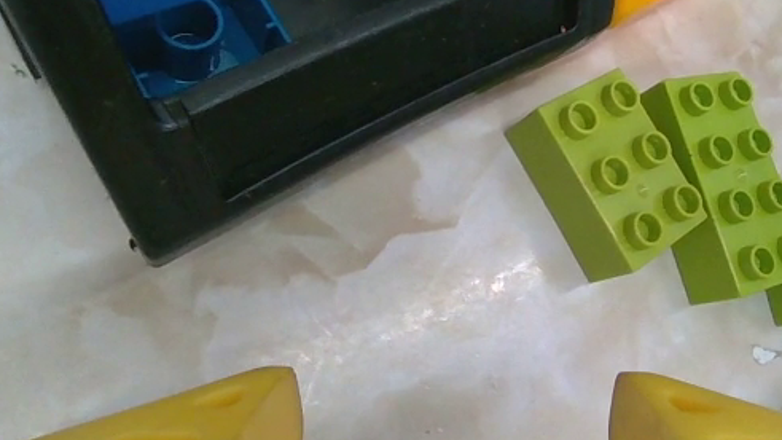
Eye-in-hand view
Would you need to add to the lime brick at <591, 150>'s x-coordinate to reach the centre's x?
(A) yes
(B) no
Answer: (B)
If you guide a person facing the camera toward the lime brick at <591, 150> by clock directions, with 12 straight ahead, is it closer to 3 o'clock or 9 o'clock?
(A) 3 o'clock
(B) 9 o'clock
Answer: (B)
